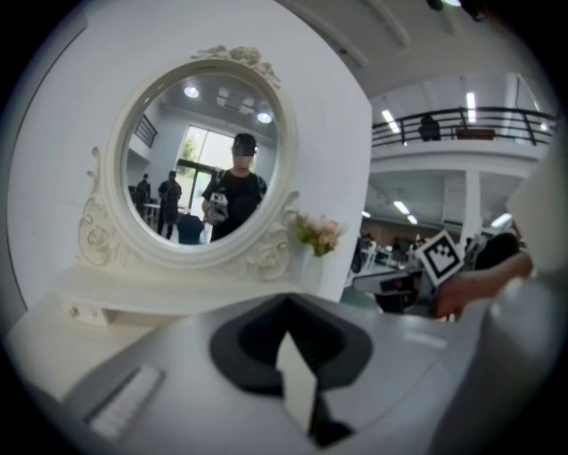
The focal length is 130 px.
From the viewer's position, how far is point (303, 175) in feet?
1.51

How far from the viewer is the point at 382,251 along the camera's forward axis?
4.80m

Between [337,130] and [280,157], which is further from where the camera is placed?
[337,130]

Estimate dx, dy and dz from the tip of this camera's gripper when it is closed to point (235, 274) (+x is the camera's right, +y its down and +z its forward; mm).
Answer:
(-154, 86, 263)

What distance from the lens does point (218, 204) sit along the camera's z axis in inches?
13.60

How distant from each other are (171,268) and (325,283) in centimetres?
64.4

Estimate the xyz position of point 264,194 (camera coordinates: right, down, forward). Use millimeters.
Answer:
(-59, -98, 385)

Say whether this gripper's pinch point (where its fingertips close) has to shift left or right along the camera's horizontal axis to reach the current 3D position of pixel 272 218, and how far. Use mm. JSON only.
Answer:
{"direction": "left", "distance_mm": 45}

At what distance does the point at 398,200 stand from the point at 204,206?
501.0 cm

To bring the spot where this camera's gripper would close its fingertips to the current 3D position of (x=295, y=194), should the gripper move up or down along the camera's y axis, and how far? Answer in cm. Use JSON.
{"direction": "up", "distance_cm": 15.9}

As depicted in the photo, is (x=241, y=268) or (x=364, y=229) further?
(x=364, y=229)

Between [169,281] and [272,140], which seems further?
[272,140]

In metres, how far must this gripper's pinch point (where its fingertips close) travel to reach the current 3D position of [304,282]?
0.37

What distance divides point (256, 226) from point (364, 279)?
11.36 inches

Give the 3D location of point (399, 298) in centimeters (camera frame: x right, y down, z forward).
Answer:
(20.0, 12.3, 17.3)

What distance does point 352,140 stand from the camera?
0.59m

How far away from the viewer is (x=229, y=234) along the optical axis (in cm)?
35.5

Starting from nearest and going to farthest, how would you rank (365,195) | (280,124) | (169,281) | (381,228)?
(169,281)
(280,124)
(365,195)
(381,228)

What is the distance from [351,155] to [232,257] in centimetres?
69.7

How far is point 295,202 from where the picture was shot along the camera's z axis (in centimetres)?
43.3

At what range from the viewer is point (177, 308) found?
0.22 metres

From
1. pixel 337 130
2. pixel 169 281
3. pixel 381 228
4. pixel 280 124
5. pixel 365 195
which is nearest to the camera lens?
pixel 169 281

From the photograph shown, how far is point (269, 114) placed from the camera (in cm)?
35.5

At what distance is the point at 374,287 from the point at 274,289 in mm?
297

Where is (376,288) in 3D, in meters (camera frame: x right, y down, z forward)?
(0.159, 0.105, 0.193)

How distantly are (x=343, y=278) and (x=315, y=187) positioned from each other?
22.36 inches

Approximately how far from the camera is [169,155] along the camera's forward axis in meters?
0.26
